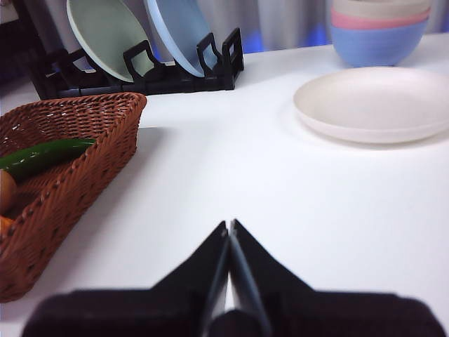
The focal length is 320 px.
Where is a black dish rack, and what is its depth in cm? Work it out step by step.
Position in the image: (55, 75)
Edges: (32, 83), (242, 58)
Size in pixels = sqrt((242 - 32)^2 + (83 - 58)^2) = 211 px
Actual size: about 42.4 cm
Distance = focal length * actual size / size in pixels = 320 * 42.4 / 211 = 64.3 cm
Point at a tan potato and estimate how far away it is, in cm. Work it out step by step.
Position in the image: (8, 187)
Edges: (8, 173), (8, 208)
Size in pixels = 208 - 173 = 35 px
Actual size: about 3.4 cm
Distance = focal length * actual size / size in pixels = 320 * 3.4 / 35 = 31.1 cm
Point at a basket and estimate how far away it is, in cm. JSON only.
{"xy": [55, 196], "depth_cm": 25.5}
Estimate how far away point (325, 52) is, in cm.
68.2
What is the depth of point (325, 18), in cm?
70.9
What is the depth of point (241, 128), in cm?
44.1
